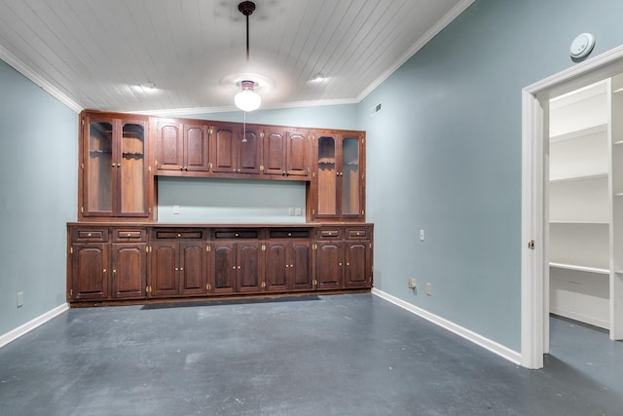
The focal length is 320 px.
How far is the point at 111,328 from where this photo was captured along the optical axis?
3076mm

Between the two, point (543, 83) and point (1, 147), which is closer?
point (543, 83)

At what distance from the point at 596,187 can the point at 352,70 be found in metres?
2.93

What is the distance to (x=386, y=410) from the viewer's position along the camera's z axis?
1774mm

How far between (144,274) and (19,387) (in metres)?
1.98

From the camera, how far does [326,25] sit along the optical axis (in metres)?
2.91

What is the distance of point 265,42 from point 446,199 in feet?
7.63

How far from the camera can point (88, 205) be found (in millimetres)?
3996

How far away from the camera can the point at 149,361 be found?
7.75 feet

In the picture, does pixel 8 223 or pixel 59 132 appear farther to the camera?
pixel 59 132

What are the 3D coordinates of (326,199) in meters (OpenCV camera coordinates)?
(0.23, -0.13, 4.75)

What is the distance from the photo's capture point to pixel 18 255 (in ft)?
9.70

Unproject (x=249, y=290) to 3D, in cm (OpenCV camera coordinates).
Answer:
(-82, 110, 422)

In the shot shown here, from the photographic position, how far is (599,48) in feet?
6.00

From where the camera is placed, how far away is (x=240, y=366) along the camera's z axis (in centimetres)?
229

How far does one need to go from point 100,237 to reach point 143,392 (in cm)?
255

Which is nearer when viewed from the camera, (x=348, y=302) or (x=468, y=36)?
(x=468, y=36)

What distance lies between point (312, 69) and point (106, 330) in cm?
351

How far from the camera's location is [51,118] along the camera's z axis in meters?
3.44

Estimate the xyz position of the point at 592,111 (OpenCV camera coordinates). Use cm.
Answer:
(292, -100, 329)

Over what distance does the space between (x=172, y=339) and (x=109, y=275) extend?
65.0 inches

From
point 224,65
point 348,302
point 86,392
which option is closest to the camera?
point 86,392

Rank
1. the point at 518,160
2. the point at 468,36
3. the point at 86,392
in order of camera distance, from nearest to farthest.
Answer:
the point at 86,392, the point at 518,160, the point at 468,36
